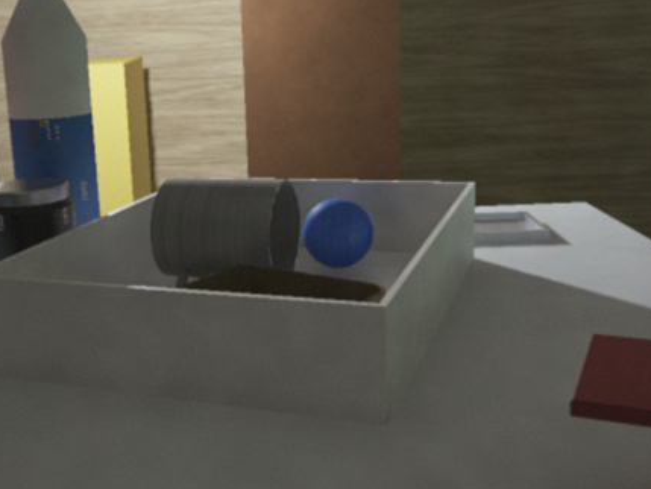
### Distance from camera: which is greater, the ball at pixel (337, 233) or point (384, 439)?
ball at pixel (337, 233)

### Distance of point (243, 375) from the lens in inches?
23.4

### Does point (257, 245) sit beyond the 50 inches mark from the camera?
No

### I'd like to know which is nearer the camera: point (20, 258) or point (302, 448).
point (302, 448)

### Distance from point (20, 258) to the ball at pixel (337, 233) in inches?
11.9

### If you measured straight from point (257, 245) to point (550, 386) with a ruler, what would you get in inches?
10.1

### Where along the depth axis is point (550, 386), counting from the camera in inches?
24.9

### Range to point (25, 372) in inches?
25.3

